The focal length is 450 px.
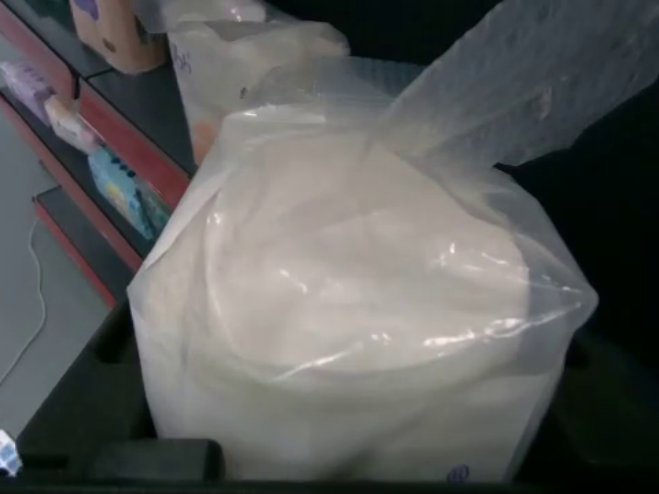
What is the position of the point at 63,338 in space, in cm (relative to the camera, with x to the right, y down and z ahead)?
(-79.7, 27.5, 127.0)

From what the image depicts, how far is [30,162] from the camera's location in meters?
1.679

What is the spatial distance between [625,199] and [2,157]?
203.1 cm

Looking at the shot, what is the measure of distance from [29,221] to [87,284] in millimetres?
385

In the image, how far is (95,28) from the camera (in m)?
0.556

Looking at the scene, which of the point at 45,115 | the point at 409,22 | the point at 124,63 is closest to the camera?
the point at 409,22

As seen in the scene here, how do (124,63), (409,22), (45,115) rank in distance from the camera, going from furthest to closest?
1. (45,115)
2. (124,63)
3. (409,22)

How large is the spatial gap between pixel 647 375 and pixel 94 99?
0.640m

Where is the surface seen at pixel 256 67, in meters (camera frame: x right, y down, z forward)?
(-0.051, -0.123, 0.302)

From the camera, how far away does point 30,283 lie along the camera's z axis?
1.352 metres

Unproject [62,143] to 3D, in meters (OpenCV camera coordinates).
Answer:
(-0.673, -0.262, 1.065)

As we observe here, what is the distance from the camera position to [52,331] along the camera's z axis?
1.284 metres

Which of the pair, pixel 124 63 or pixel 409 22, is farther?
pixel 124 63

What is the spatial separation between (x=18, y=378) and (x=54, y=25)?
1.028 m

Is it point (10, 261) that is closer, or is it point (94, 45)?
point (94, 45)

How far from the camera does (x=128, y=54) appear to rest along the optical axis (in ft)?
1.827

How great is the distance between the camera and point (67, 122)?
0.993 meters

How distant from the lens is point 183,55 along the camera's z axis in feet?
1.138

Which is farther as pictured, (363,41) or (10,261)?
(10,261)

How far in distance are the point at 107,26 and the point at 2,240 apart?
1243 millimetres

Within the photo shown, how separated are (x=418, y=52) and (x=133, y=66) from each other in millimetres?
414

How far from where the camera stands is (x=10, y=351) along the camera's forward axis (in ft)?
3.966

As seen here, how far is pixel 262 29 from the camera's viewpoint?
312mm
